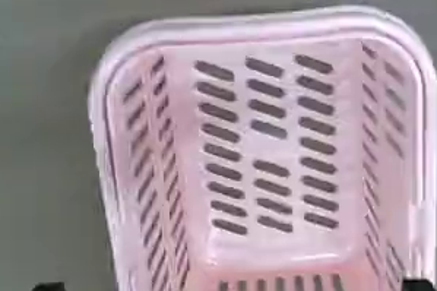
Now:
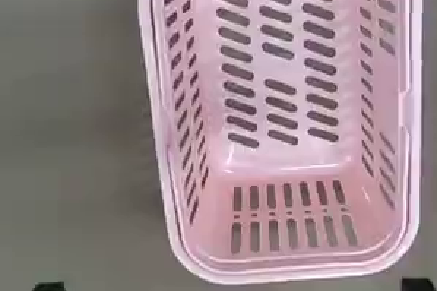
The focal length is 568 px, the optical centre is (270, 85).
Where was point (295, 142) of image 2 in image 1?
[290, 229]
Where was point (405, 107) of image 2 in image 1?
[417, 222]
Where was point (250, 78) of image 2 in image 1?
[237, 159]
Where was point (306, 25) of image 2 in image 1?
[301, 100]
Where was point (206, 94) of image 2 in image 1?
[186, 177]
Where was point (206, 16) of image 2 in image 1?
[186, 91]
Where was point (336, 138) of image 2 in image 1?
[336, 224]
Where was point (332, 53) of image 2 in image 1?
[331, 131]
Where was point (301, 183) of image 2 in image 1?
[296, 278]
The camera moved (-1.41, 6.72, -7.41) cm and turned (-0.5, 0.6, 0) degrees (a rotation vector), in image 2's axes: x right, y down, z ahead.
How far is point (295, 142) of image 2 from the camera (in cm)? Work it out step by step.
Same point in image 1: (290, 229)
Lens distortion: small
Without the rotation = (290, 229) rotated by (0.5, -0.6, 0) degrees = (284, 224)
Shift in y = 224 - 142 = 82 px
Pixels from centre = 224 - 85 = 139 px
Depth = (focal length * move down - pixels from centre * move ahead) / shift = (568 * 6.72 - 139 * (-7.41)) / 82 = (3816.96 - (-1029.99)) / 82 = 4846.95 / 82 = 59.1 cm
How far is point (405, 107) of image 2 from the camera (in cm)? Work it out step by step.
Same point in image 1: (417, 222)
Lens distortion: small
Without the rotation = (417, 222) rotated by (0.5, -0.6, 0) degrees = (410, 216)
Shift in y = 216 - 107 = 109 px
Pixels from centre = 216 - 85 = 131 px
Depth = (focal length * move down - pixels from centre * move ahead) / shift = (568 * 6.72 - 131 * (-7.41)) / 109 = (3816.96 - (-970.71)) / 109 = 4787.67 / 109 = 43.9 cm
